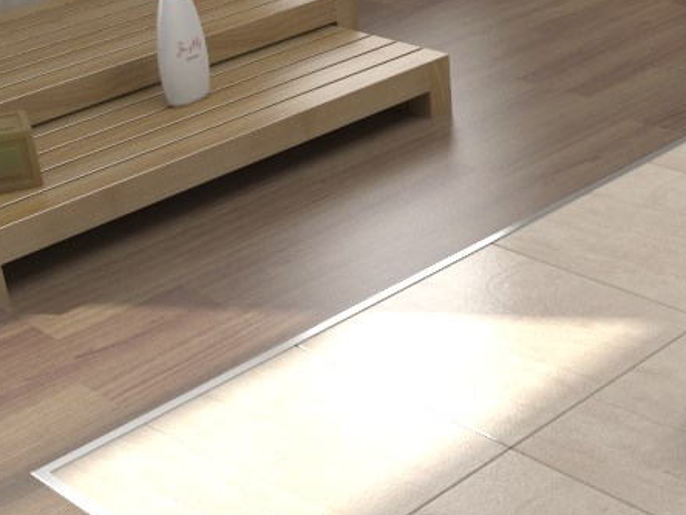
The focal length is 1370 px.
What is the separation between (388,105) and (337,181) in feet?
0.93

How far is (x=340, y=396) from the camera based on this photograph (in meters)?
2.19

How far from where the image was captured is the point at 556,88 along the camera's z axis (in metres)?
3.39

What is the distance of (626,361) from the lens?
221 centimetres

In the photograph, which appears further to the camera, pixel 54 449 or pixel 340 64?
pixel 340 64

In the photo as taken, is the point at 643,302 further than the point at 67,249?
No

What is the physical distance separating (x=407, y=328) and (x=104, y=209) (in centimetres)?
70

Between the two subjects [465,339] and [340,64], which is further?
[340,64]

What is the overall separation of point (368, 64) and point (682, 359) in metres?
1.30

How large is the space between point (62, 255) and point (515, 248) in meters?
0.90

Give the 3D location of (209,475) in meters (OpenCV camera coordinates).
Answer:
(-0.20, 0.32, 2.02)

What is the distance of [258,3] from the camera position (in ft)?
11.4

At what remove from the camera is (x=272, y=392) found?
222 cm

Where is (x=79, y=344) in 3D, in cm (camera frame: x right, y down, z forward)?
(-46, 15, 243)

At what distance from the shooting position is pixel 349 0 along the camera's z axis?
11.6ft

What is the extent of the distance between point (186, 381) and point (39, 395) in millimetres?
241

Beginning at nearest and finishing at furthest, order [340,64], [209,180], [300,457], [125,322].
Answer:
[300,457], [125,322], [209,180], [340,64]

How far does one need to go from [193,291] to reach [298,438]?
57 cm

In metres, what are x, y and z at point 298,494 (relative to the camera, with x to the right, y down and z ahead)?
(-0.06, 0.34, 1.96)

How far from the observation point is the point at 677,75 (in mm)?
3406

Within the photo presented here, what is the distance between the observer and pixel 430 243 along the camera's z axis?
8.75 feet

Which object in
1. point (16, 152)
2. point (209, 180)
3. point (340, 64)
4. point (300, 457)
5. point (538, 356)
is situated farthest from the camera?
point (340, 64)

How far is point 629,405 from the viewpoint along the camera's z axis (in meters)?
2.09
